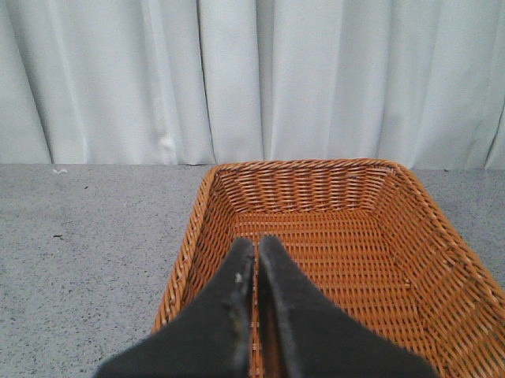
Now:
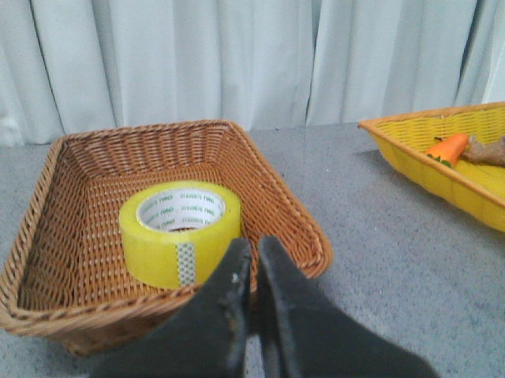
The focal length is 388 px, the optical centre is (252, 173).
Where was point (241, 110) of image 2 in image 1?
[403, 144]
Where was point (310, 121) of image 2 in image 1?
[491, 164]
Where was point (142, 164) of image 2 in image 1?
[289, 202]
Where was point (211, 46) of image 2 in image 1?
[378, 72]
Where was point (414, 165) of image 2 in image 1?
out of view
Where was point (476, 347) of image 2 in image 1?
out of view
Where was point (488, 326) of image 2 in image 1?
out of view
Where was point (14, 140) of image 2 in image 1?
[169, 159]
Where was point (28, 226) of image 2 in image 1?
[178, 278]
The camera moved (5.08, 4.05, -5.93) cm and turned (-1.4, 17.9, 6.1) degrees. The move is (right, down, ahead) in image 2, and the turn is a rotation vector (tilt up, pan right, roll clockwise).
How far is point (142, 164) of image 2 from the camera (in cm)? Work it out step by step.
Match in image 1: (289, 202)
Lens distortion: small
Without the rotation = (289, 202) rotated by (1.4, -17.9, -6.1) degrees = (169, 195)
Disparity in y = 195 − 164 = 31 px
Pixels from centre = 195 − 173 = 22 px
Depth = (focal length × move down − pixels from centre × move ahead) / disparity = (388 × 4.05 − 22 × (-5.93)) / 31 = (1571.4 − (-130.46)) / 31 = 1701.86 / 31 = 54.9 cm
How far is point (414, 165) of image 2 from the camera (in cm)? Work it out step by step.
Match in image 1: out of view, so can't triangulate
Depth ≈ 50.1 cm
